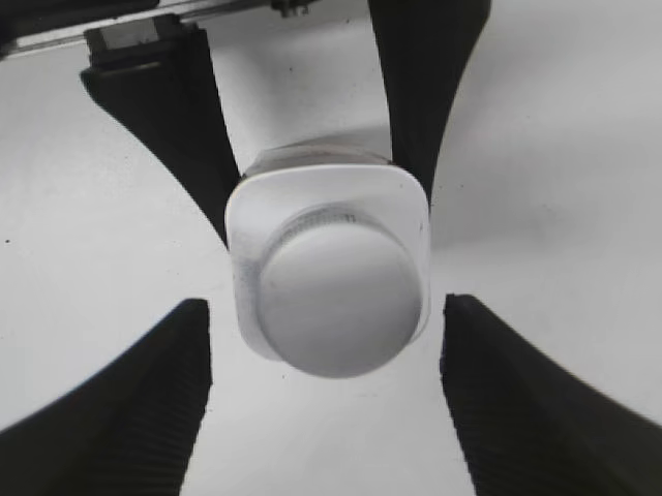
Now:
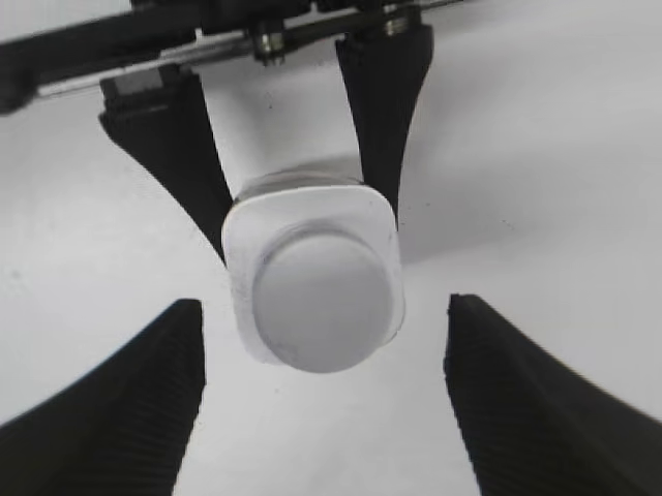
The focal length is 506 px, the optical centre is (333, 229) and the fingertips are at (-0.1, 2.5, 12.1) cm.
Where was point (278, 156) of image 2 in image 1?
[297, 126]
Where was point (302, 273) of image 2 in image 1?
[316, 265]
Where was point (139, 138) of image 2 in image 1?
[126, 100]
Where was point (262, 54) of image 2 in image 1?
[280, 2]
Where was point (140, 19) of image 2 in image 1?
out of view
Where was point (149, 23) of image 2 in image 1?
out of view
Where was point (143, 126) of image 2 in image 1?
[131, 86]
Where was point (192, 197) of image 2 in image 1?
[190, 170]
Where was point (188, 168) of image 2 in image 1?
[188, 139]
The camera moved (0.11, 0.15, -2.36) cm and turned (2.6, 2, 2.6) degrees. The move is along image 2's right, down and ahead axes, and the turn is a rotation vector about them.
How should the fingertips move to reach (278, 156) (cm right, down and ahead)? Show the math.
In image 1: (297, 126)
Lens distortion: small
Without the rotation = (297, 126) rotated by (-2.6, -2, -2.6) degrees = (275, 152)
Shift in y = 152 - 156 = -4 px, too small to triangulate
Estimated depth: about 23.4 cm
Right of the camera = (x - centre x) * depth / focal length = (278 - 333) * 23.4 / 506 = -2.5 cm
Down from the camera = (y - centre y) * depth / focal length = (156 - 229) * 23.4 / 506 = -3.4 cm
Offset = (right, down, depth) - fingertips = (-2.5, -3.4, 23.4) - (-0.1, 2.5, 12.1) = (-2.4, -5.9, 11.3) cm
Between the fingers? no
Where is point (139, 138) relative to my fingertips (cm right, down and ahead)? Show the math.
In image 1: (126, 100)
Lens distortion: small
Without the rotation = (126, 100) rotated by (-2.6, -2, -2.6) degrees = (102, 132)
Shift in x = 102 - 139 = -37 px
Pixels from centre = 102 - 333 = -231 px
Depth = (focal length * move right - pixels from centre * move ahead) / shift = (506 * 0.11 - (-231) * (-2.36)) / (-37) = (55.66 - 545.16) / (-37) = -489.5 / (-37) = 13.2 cm
Right of the camera = (x - centre x) * depth / focal length = (139 - 333) * 13.2 / 506 = -5.1 cm
Down from the camera = (y - centre y) * depth / focal length = (138 - 229) * 13.2 / 506 = -2.4 cm
Offset = (right, down, depth) - fingertips = (-5.1, -2.4, 13.2) - (-0.1, 2.5, 12.1) = (-5.0, -4.9, 1.1) cm
Between the fingers? no
